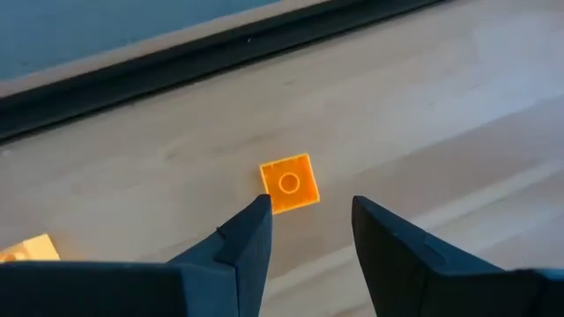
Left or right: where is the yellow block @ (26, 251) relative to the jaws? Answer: left
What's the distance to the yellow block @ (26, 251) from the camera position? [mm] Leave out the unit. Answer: 159
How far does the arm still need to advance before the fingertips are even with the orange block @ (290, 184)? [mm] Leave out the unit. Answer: 79
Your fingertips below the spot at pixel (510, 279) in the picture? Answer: no
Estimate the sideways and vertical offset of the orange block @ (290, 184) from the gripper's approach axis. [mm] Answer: left: 7, down: 25
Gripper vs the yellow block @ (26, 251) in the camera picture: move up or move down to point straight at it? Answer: down
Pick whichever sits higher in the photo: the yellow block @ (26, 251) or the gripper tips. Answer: the gripper tips
